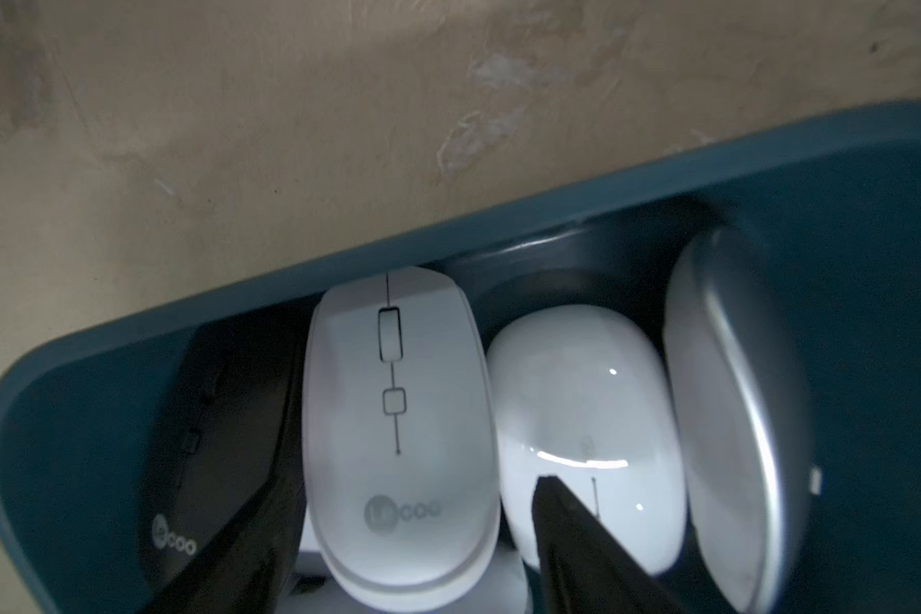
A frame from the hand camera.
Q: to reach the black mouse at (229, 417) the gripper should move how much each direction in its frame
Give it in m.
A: 0.059 meters to the left / 0.007 meters up / 0.019 meters forward
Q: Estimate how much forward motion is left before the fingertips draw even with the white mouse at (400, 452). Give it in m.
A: ~0.006 meters
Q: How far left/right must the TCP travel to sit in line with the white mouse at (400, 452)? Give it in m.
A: 0.005 meters to the left
